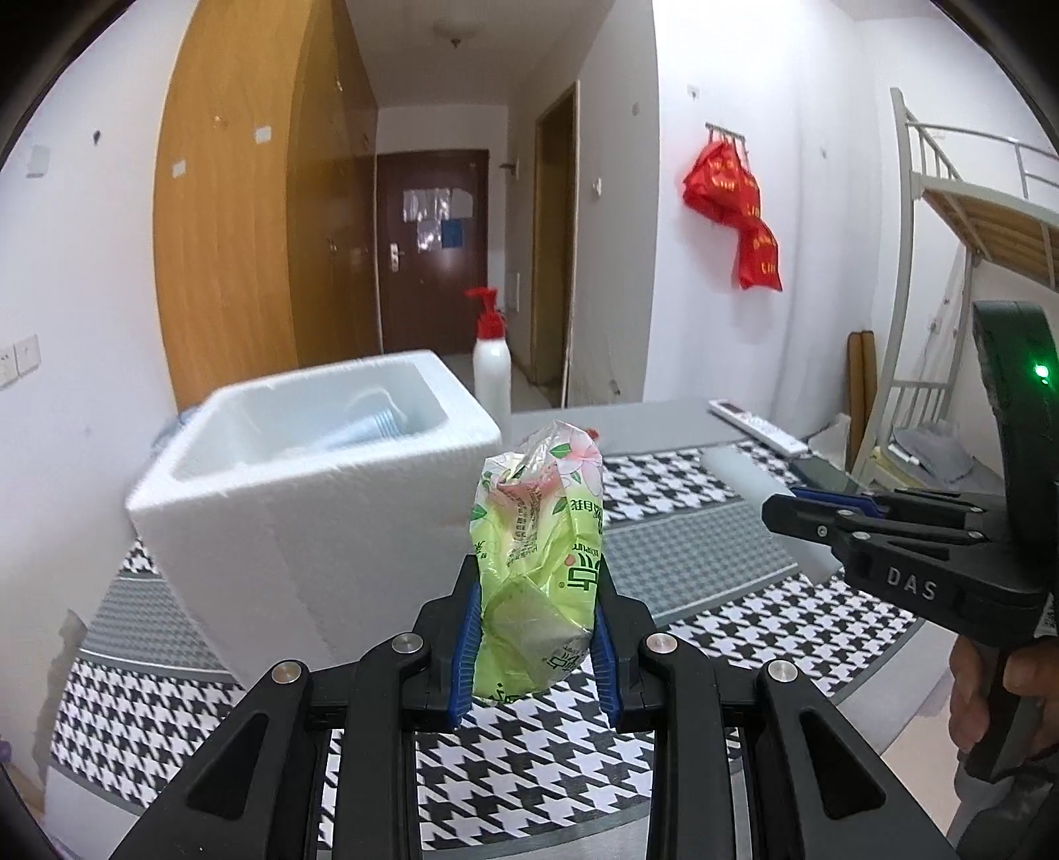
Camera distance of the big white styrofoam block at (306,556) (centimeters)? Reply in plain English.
The estimated depth of the big white styrofoam block at (306,556) from the camera is 15.2 cm.
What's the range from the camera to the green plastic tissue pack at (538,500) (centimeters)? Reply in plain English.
The green plastic tissue pack at (538,500) appears at a camera distance of 11.6 cm.
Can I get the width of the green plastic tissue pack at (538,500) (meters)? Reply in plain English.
The green plastic tissue pack at (538,500) has a width of 0.033 m.
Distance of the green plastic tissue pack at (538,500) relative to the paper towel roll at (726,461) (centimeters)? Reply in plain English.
The actual distance between the paper towel roll at (726,461) and the green plastic tissue pack at (538,500) is close to 14.8 cm.
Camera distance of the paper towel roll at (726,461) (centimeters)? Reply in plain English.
The camera sees the paper towel roll at (726,461) at a depth of 21.5 cm.
